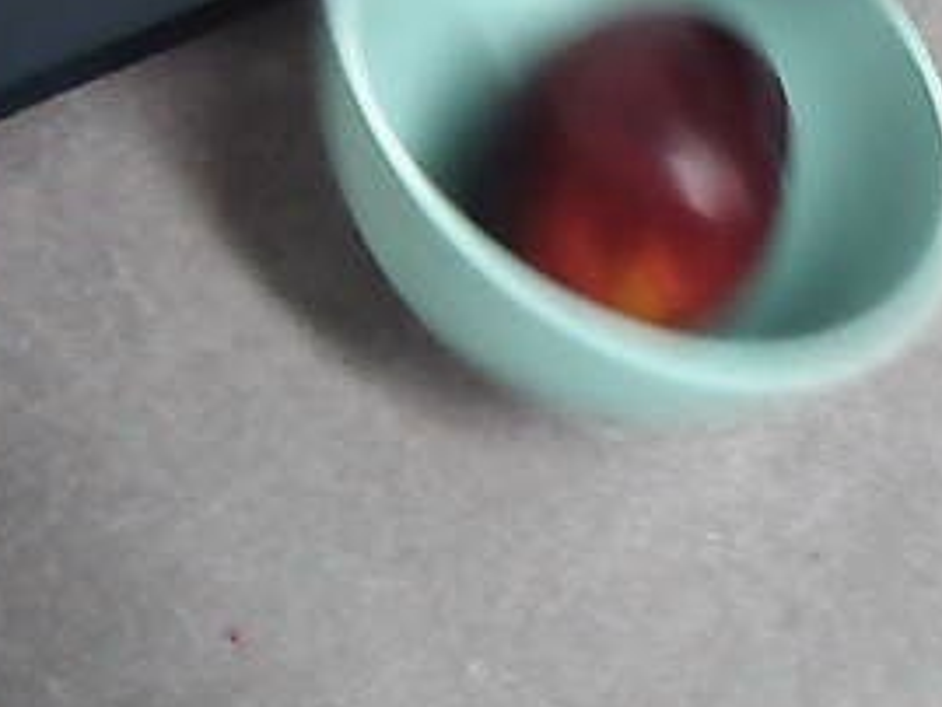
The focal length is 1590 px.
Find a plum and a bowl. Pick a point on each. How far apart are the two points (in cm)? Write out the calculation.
Plum: pixel (642, 169), depth ~ 29.2 cm
Bowl: pixel (435, 208), depth ~ 26.6 cm
Difference across the image ~ 3.6 cm
Depth difference = 29.2 - 26.6 = 2.6 cm
Distance = sqrt(difference across the image**2 + depth difference**2) = sqrt(3.6**2 + 2.6**2) = 4.4 cm
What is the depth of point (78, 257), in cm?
30.7
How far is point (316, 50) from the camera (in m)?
0.347
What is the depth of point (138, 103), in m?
0.325
